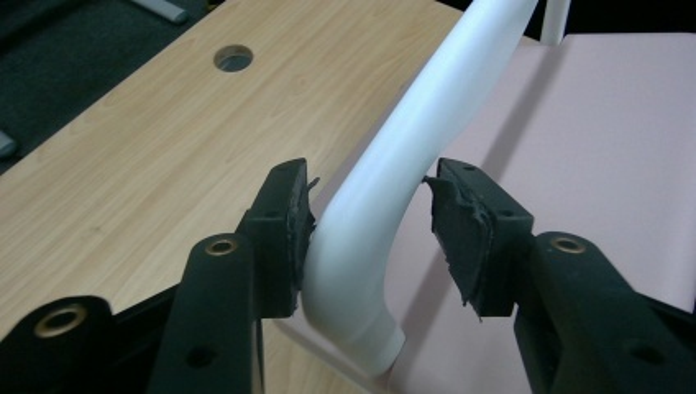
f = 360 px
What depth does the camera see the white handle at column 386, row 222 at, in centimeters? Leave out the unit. 9.8
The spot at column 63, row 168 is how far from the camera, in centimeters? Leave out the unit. 36.8
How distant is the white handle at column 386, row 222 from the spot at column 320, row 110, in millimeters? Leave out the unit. 336
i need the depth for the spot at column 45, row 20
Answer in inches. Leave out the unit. 55.4
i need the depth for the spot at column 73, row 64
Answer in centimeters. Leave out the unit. 130.9
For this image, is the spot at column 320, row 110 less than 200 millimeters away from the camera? no
